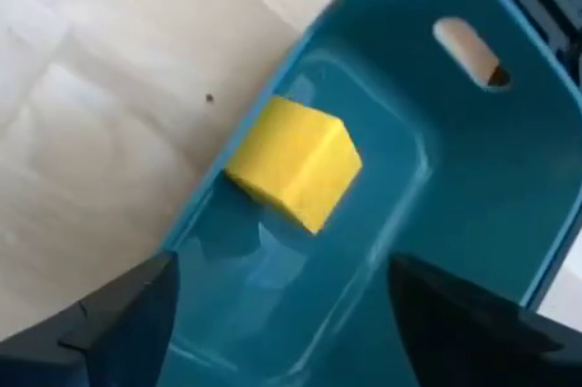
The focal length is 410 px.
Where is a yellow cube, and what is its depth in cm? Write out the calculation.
Location: (296, 162)
Edge pixels: (270, 203), (328, 113)
Apparent span = √((328 − 270)² + (203 − 113)²) = 107 px
Real span ≈ 3.3 cm
Depth = focal length × real span / apparent span = 410 × 3.3 / 107 = 12.6 cm
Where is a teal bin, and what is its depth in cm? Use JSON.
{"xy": [497, 155], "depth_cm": 15.4}
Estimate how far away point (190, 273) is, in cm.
15.1
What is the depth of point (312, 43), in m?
0.152
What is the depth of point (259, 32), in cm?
15.2
